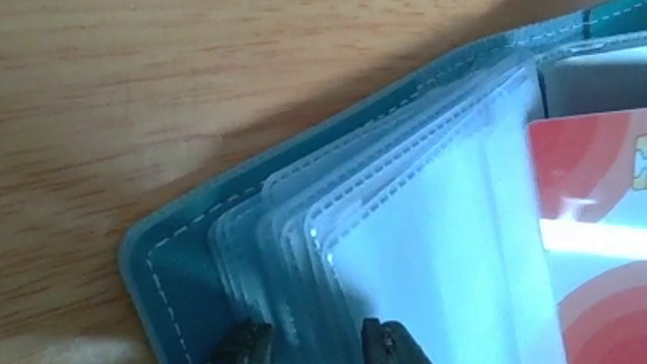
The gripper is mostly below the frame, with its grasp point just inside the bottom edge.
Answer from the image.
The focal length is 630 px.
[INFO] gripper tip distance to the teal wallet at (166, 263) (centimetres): 2.8
